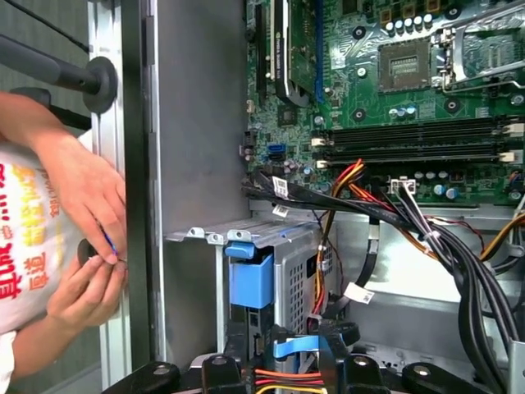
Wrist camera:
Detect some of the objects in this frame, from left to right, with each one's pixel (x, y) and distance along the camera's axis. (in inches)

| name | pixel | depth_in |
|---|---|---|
| metal drive cage | [265, 270] | 7.9 |
| green computer motherboard | [429, 93] | 10.6 |
| black cable bundle | [481, 294] | 7.6 |

